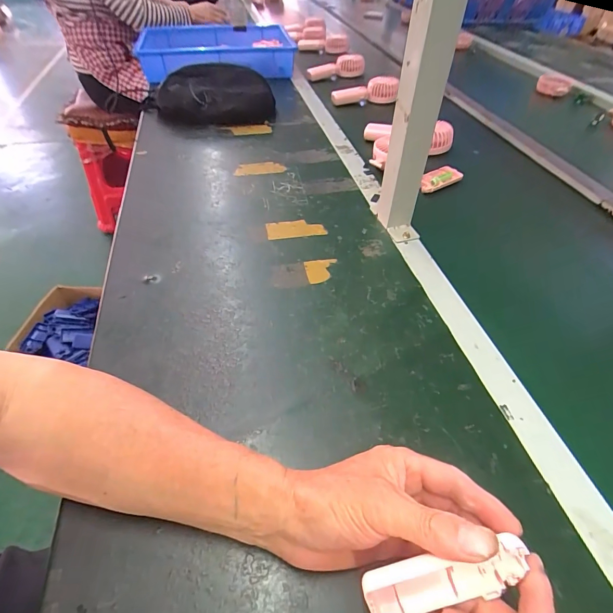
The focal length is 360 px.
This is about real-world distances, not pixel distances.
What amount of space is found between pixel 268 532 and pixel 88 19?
1.557 meters

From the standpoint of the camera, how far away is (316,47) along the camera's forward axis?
4.765 ft

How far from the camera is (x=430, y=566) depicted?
0.653 feet

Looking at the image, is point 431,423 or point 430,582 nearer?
point 430,582

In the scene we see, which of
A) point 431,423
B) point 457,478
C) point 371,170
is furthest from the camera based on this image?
point 371,170

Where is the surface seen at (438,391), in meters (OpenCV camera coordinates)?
(0.135, 0.086, 0.367)

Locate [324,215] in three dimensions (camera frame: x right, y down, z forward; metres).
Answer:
(0.029, -0.147, 0.579)

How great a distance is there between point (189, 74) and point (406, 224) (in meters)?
0.642

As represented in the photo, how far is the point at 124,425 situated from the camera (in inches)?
10.53

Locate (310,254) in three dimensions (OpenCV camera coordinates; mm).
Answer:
(6, -73, 506)

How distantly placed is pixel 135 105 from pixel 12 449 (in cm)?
136.0

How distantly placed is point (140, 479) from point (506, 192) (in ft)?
2.859

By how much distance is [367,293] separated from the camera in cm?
45.6

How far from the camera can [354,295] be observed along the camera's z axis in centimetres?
45.4

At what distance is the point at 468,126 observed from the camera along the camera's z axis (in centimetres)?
84.0

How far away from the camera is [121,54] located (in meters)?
1.203

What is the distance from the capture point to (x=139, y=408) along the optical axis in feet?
0.920

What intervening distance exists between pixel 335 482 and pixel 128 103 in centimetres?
147.4

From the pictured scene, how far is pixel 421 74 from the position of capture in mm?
403

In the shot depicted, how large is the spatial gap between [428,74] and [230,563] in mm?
504

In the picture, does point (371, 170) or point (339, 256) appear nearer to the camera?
point (339, 256)

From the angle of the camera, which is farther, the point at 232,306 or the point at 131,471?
the point at 232,306

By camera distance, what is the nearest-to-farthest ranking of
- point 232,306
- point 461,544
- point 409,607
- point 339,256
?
point 461,544 < point 409,607 < point 232,306 < point 339,256
